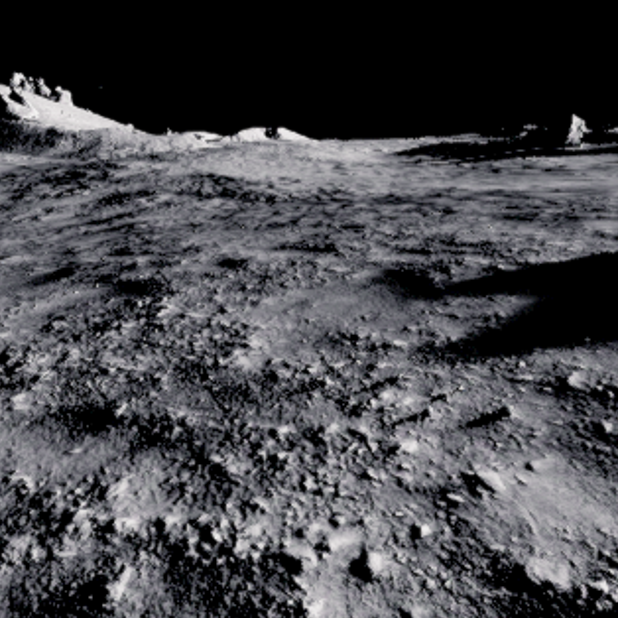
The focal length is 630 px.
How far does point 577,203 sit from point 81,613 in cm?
951

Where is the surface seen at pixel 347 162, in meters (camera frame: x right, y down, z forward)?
(2.41, -8.95, 37.19)

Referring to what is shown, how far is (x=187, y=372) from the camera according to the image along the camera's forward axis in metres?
3.49

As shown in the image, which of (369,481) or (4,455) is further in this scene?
(4,455)

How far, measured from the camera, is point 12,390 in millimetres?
3545

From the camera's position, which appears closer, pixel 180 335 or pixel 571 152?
pixel 180 335

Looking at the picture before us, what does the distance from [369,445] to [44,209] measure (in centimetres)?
1875

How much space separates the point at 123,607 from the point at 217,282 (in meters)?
4.24

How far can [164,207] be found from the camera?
56.0 ft

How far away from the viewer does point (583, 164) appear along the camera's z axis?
98.7 feet

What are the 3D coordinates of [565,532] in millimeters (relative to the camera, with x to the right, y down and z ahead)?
(725, 617, 1770)

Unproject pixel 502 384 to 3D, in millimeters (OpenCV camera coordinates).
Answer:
(882, 332, 2809)

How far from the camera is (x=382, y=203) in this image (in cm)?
1381

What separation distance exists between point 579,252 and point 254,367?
3.52 meters

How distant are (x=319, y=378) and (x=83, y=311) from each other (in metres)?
2.75

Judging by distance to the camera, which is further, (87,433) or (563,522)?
(87,433)

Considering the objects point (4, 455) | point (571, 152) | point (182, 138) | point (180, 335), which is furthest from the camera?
point (182, 138)

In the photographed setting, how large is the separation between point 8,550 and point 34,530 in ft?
0.32

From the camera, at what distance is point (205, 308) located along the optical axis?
4925 mm

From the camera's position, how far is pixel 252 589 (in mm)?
1749

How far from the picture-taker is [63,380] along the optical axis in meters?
3.60

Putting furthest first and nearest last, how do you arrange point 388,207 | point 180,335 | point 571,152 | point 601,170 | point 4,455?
point 571,152 > point 601,170 > point 388,207 > point 180,335 > point 4,455

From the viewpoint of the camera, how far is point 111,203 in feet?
64.0
